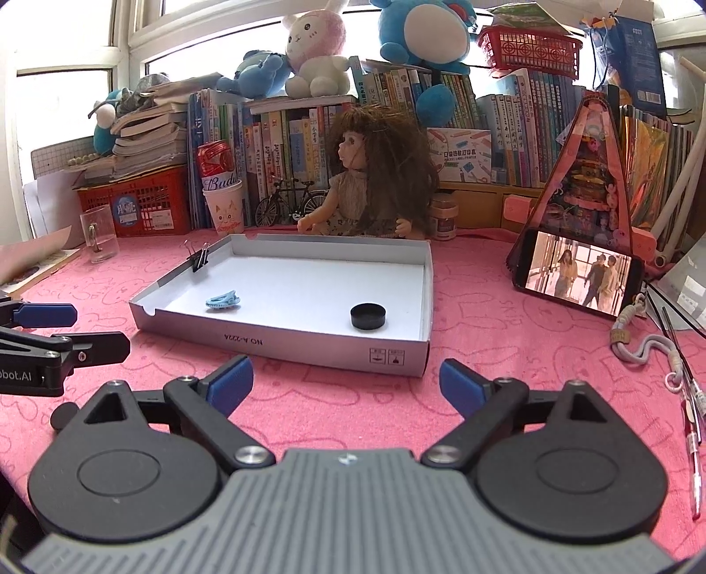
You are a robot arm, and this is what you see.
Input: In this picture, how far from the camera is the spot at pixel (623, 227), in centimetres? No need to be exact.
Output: 29 cm.
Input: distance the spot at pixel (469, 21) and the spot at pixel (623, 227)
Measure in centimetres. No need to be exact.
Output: 56 cm.
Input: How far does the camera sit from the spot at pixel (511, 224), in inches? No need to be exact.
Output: 21 in.
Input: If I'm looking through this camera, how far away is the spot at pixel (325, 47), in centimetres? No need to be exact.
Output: 56 cm.
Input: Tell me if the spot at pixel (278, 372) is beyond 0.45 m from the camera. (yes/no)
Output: No.
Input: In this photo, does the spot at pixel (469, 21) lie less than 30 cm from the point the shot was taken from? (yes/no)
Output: No.
